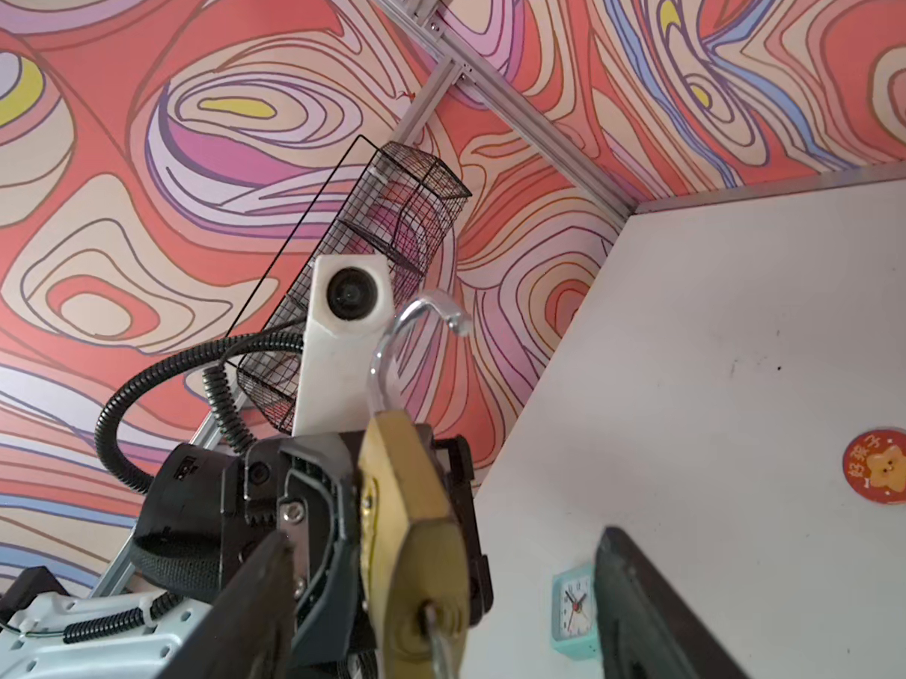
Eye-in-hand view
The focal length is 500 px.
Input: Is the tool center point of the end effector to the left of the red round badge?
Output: Yep
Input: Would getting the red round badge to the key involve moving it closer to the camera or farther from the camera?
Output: Closer
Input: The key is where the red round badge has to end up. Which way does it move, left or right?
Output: Left
